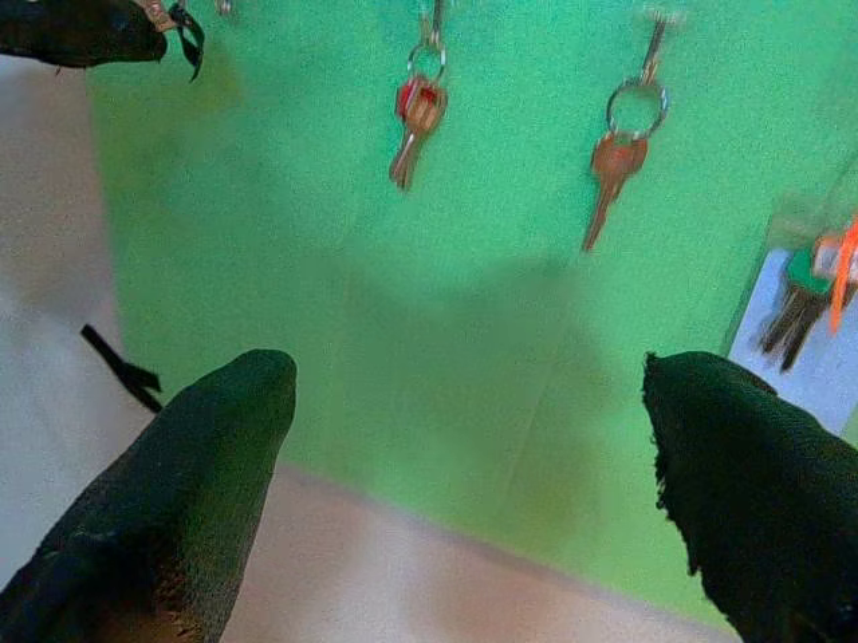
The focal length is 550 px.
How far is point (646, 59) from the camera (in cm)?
20.7
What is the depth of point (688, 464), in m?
0.087
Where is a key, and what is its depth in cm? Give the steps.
Pixel: (421, 99)
Edge pixels: (390, 168), (430, 82)
Span in the image = sqrt((430 - 390)**2 + (168 - 82)**2) = 95 px
Physical span ~ 4.2 cm
Depth = focal length * physical span / span in the image = 550 * 4.2 / 95 = 24.3 cm
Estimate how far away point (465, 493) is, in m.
0.336
